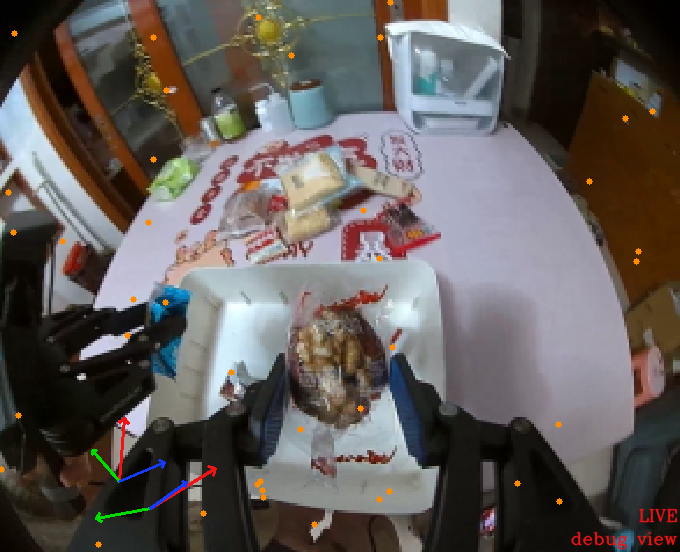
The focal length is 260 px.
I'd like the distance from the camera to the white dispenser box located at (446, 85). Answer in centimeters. 41.3 centimetres.
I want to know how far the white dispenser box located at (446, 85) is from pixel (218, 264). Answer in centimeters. 61.8 centimetres.
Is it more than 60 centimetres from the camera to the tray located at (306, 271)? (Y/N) N.
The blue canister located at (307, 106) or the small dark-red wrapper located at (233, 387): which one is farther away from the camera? The blue canister.
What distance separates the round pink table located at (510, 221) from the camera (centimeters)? 37.1 centimetres.
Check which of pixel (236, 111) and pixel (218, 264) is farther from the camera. Pixel (236, 111).
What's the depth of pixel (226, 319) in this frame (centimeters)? 35.2 centimetres.
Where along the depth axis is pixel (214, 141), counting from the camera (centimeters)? 63.5 centimetres.
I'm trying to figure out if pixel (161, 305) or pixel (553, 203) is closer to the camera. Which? Pixel (161, 305).
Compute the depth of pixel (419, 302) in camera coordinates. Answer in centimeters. 29.4 centimetres.
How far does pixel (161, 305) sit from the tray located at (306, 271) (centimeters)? 16.2 centimetres.
